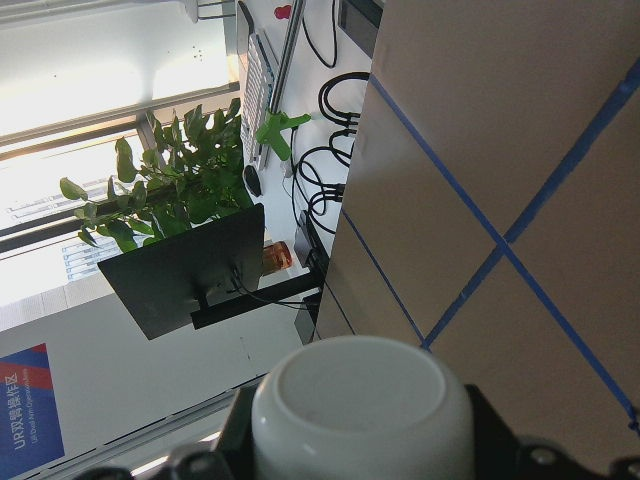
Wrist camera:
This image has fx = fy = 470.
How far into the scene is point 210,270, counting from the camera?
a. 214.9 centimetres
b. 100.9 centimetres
b
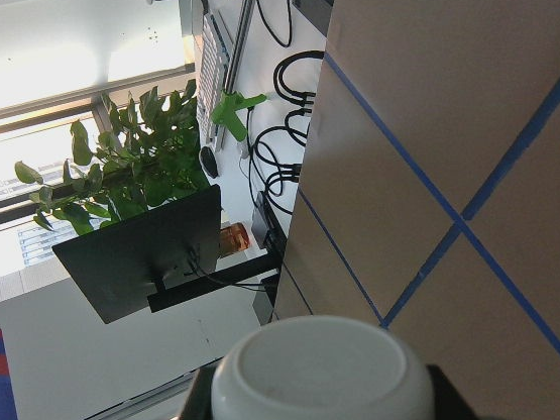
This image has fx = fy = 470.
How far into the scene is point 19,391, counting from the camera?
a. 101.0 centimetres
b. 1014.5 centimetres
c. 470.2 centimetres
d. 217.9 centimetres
d
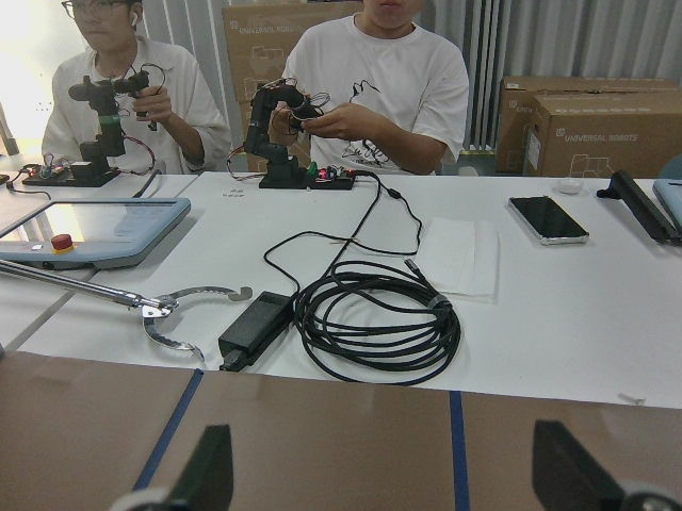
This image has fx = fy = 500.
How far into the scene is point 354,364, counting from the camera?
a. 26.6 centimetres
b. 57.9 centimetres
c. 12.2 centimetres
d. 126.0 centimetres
b
